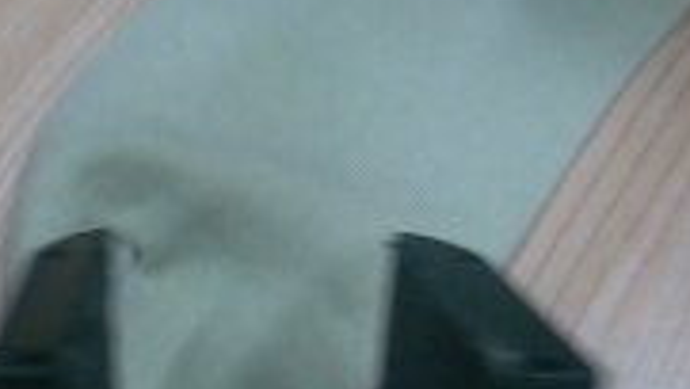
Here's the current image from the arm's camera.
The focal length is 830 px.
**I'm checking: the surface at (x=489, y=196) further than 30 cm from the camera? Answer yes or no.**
no

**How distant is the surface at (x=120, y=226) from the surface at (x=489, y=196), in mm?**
about 63 mm

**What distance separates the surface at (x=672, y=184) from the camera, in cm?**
about 15.5 cm

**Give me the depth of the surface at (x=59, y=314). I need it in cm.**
about 7.9 cm

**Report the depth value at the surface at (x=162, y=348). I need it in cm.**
about 11.5 cm

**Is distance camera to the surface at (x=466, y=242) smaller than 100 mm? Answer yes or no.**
no

